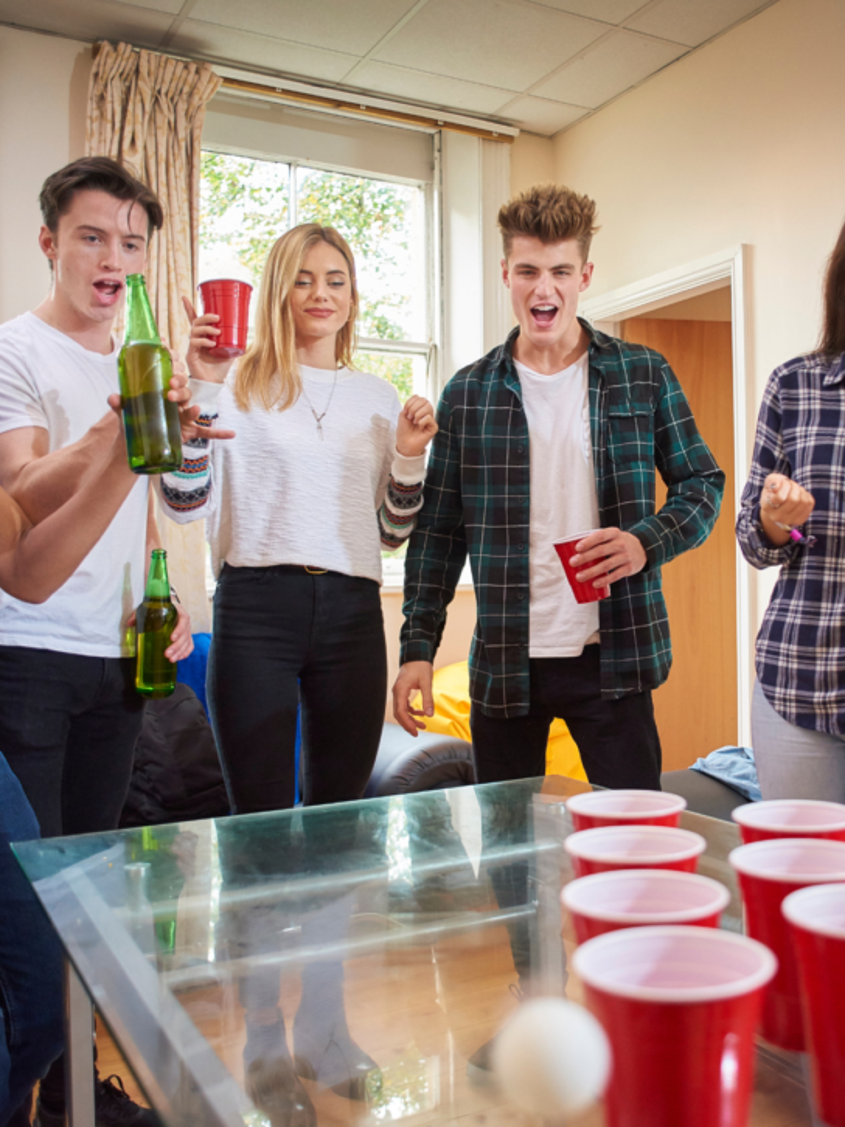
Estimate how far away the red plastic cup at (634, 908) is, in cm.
37.9
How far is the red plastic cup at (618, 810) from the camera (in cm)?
52.1
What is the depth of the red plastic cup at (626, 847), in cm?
44.8
